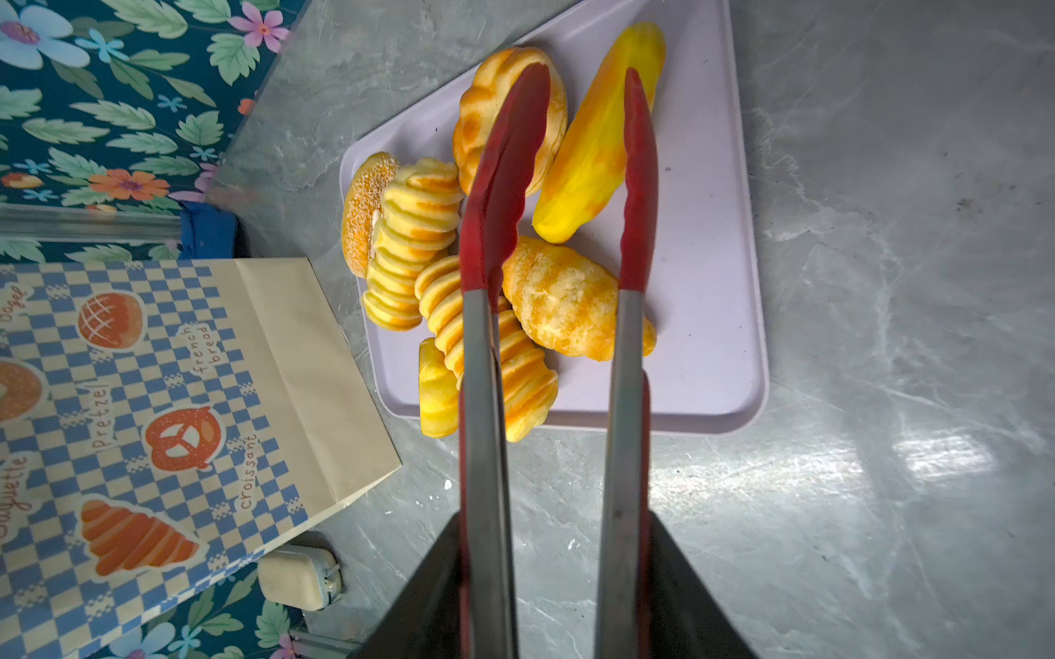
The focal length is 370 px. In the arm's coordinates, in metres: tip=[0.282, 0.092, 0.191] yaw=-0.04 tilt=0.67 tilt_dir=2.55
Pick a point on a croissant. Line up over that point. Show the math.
Croissant: pixel (562, 294)
Going straight down, the gripper lands at: (547, 529)
Gap right in the picture ~ -0.076 m (measured parallel to the ground, though from here the point appears right of the landing spot)
Gap up in the picture ~ 0.045 m
Picture right, in the arm's axes = (cos(yaw), sin(yaw)) = (cos(-0.04), sin(-0.04)) = (0.999, -0.040)
Picture up, in the arm's axes = (-sin(yaw), cos(yaw)) = (0.040, 0.999)
Move = gap right * picture right + gap up * picture up = -0.076 * (0.999, -0.040) + 0.045 * (0.040, 0.999) = (-0.074, 0.048) m
Goal = tip + move = (0.282, 0.092) + (-0.074, 0.048) = (0.208, 0.140) m
Length of the move = sqrt((-0.074)**2 + 0.048**2) = 0.088 m
Lined up already (within 0.02 m)? 0.088 >= 0.02, so no
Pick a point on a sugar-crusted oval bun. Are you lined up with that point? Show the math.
Sugar-crusted oval bun: pixel (371, 177)
Going straight down, the gripper lands at: (547, 529)
Gap right in the picture ~ -0.252 m
Gap up in the picture ~ 0.130 m
Picture right, in the arm's axes = (cos(yaw), sin(yaw)) = (cos(-0.04), sin(-0.04)) = (0.999, -0.040)
Picture up, in the arm's axes = (-sin(yaw), cos(yaw)) = (0.040, 0.999)
Move = gap right * picture right + gap up * picture up = -0.252 * (0.999, -0.040) + 0.130 * (0.040, 0.999) = (-0.247, 0.140) m
Goal = tip + move = (0.282, 0.092) + (-0.247, 0.140) = (0.035, 0.232) m
Length of the move = sqrt((-0.247)**2 + 0.140**2) = 0.284 m
Lined up (within 0.02 m)? 0.284 >= 0.02, so no
